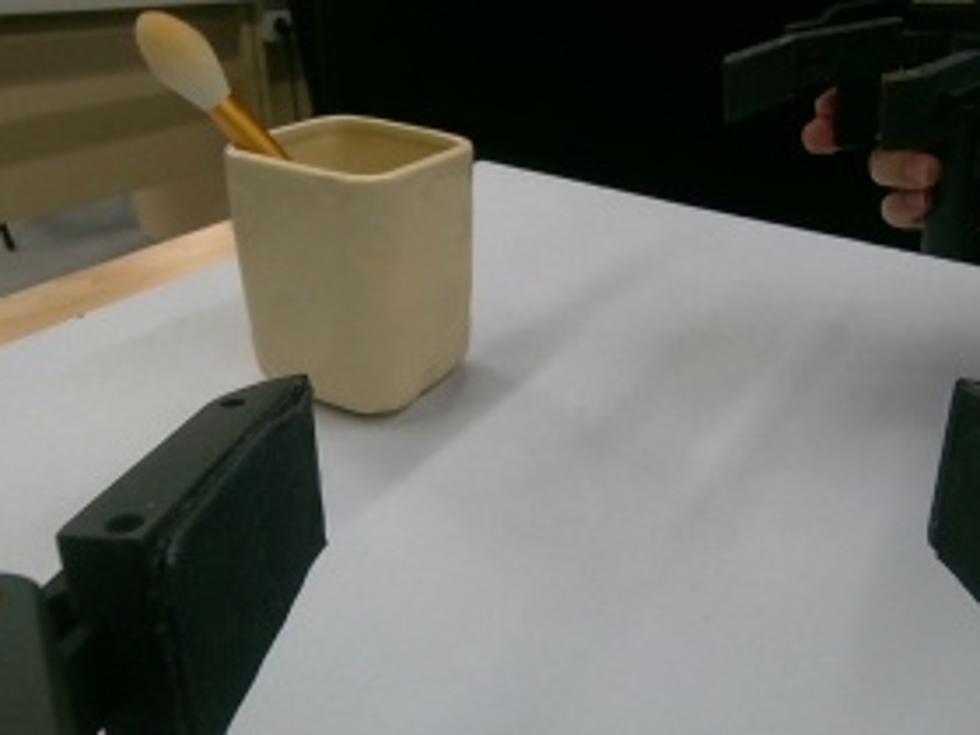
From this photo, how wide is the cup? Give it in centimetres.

10

